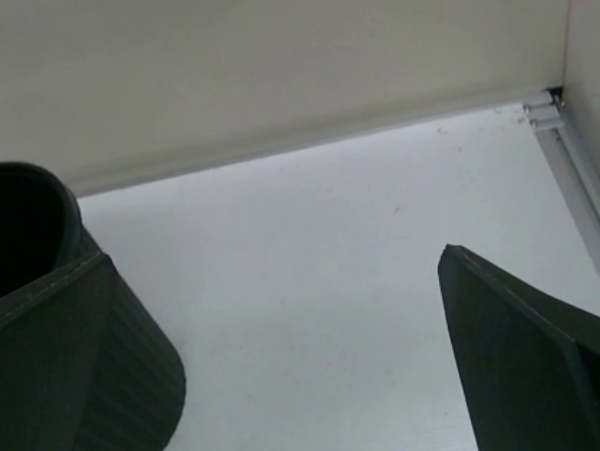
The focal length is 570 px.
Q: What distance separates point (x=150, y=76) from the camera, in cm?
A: Depth: 72.7 cm.
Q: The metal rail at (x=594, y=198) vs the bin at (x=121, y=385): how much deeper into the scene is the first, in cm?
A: The metal rail at (x=594, y=198) is farther by 15.8 cm.
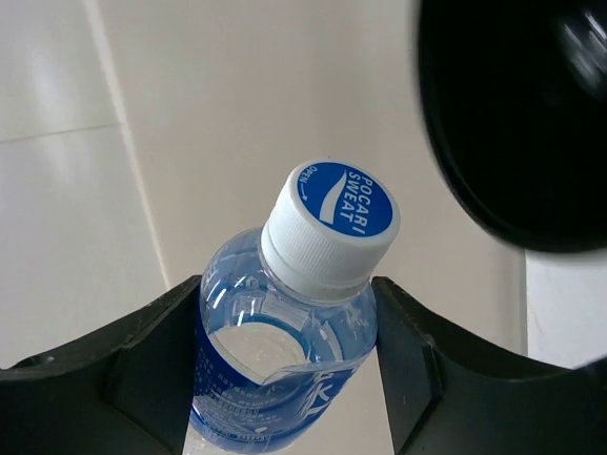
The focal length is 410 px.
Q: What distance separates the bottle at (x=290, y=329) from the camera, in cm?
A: Depth: 11.0 cm.
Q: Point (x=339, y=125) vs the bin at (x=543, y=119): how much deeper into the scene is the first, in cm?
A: Point (x=339, y=125) is farther by 25.1 cm.
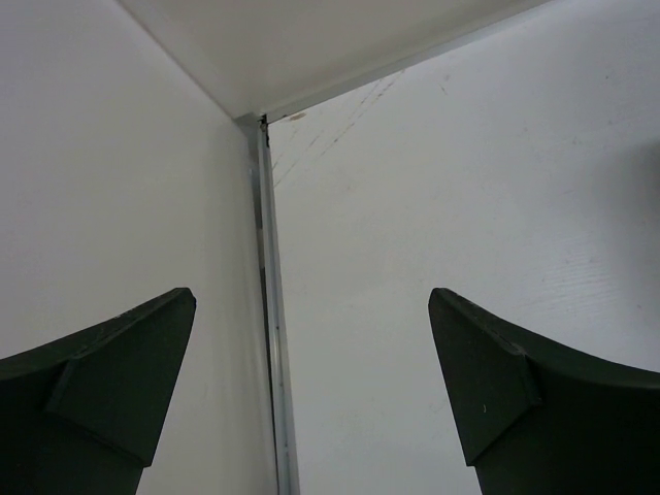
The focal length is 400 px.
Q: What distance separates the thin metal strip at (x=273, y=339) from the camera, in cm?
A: Depth: 60.1 cm.
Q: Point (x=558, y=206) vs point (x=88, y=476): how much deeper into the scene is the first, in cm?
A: Point (x=558, y=206) is farther by 40.1 cm.
